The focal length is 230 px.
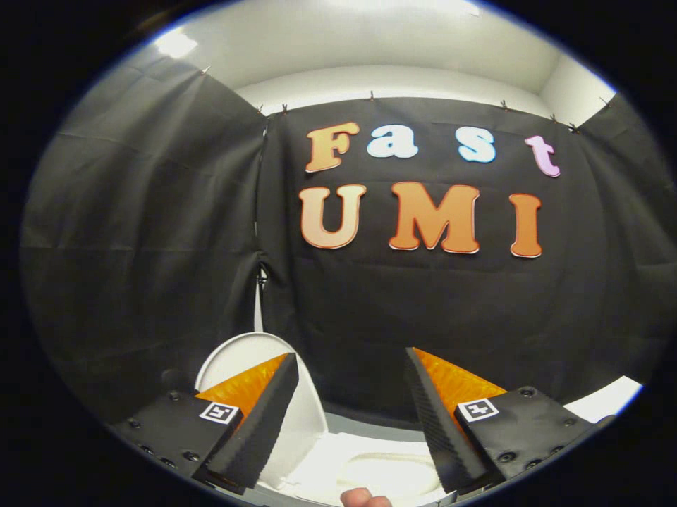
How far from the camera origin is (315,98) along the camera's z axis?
1.112 metres

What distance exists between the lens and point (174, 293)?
0.756m

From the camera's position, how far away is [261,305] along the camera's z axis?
1.224 metres

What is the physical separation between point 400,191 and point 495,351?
3.094 feet

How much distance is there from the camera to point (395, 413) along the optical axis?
91.5cm

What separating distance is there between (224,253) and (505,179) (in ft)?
4.545

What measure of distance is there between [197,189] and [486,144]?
1.358 meters

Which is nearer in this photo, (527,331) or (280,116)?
(527,331)

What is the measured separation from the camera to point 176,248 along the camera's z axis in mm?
771

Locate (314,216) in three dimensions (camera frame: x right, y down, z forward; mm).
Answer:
(-115, -205, 1083)

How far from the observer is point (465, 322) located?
2.665 ft

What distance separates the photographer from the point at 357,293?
996 millimetres

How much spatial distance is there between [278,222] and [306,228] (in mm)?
175

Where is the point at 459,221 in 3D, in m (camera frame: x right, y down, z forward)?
(0.496, -0.155, 0.836)

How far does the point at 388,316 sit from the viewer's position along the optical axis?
941 millimetres

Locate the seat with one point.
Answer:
[382, 468]

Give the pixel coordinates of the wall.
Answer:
(142, 247)

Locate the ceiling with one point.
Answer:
(389, 42)

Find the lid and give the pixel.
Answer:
[301,415]

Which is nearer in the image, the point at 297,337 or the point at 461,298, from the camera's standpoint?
the point at 461,298
